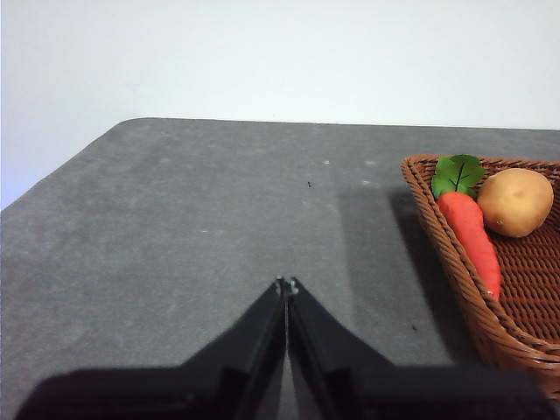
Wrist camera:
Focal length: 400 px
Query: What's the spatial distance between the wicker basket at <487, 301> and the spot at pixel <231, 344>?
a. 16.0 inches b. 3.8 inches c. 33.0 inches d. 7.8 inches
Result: d. 7.8 inches
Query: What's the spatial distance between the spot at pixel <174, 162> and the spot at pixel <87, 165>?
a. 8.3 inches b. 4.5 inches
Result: b. 4.5 inches
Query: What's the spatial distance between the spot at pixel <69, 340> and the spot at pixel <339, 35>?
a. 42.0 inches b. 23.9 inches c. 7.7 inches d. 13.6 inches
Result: b. 23.9 inches
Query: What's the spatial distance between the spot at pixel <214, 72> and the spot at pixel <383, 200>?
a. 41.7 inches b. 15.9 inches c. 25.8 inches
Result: b. 15.9 inches
